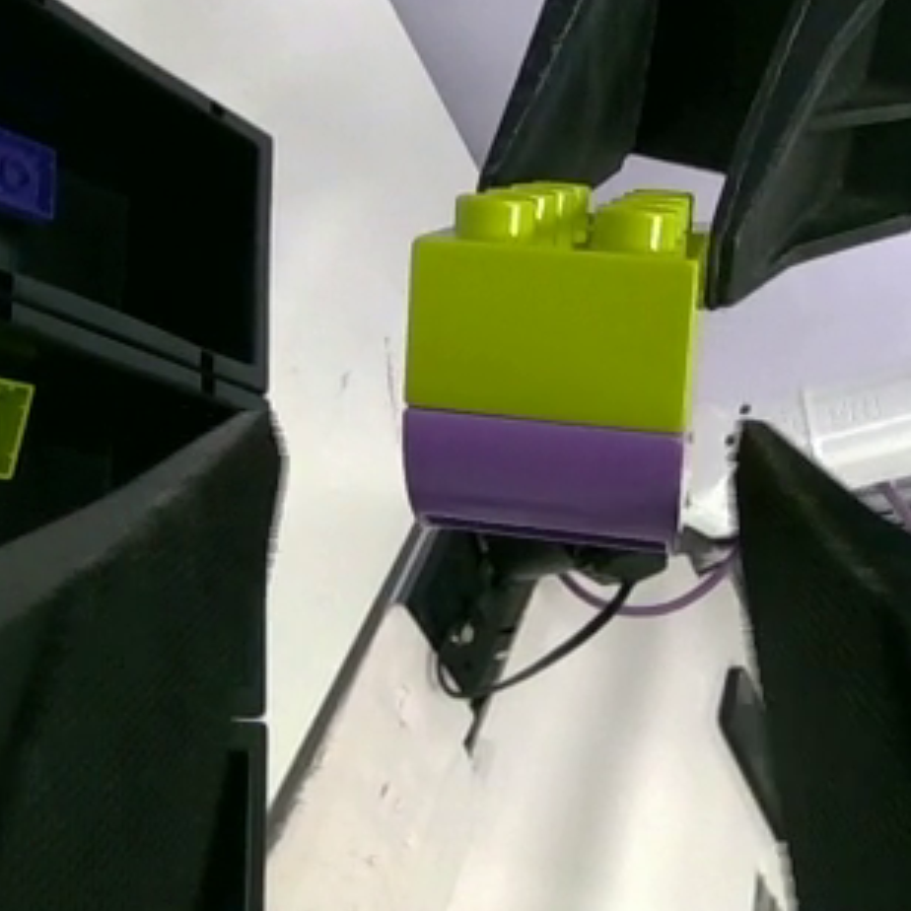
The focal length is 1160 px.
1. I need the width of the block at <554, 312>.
3.1 cm
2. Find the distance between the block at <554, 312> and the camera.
12.7 cm
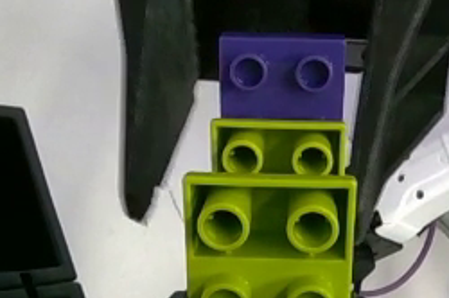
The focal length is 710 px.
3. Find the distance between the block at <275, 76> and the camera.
16.2 cm
